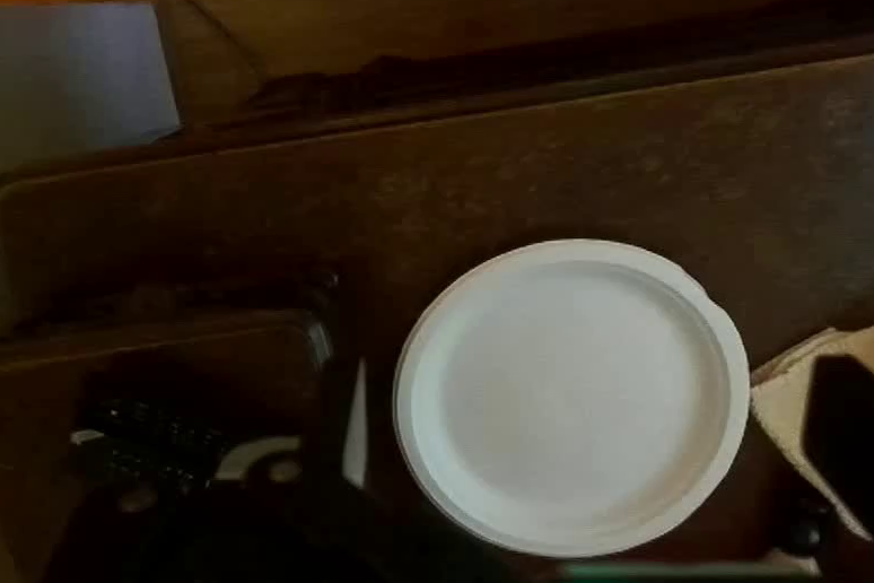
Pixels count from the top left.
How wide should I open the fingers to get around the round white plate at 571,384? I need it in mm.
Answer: It measures about 255 millimetres.
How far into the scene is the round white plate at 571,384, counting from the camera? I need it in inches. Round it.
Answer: 24 inches.
